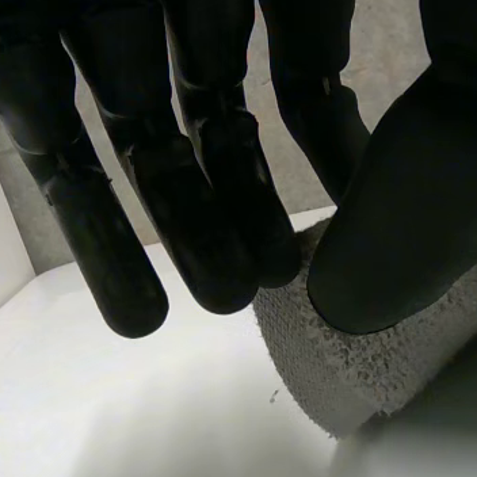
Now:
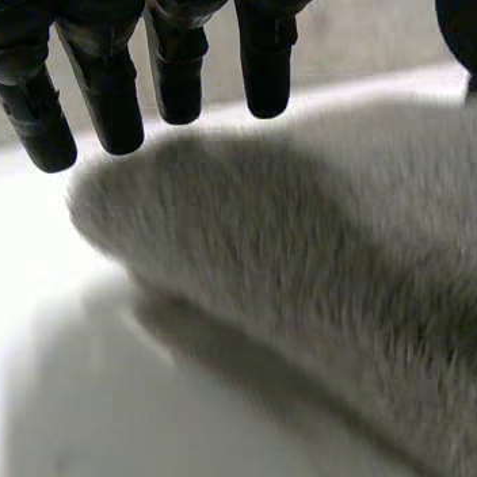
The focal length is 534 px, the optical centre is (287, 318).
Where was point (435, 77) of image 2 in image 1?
out of view
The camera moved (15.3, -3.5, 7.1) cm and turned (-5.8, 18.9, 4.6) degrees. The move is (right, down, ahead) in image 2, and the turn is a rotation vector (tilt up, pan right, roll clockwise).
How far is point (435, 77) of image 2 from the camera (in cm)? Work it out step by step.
Same point in image 1: out of view, so can't triangulate
Depth ≈ 65.3 cm
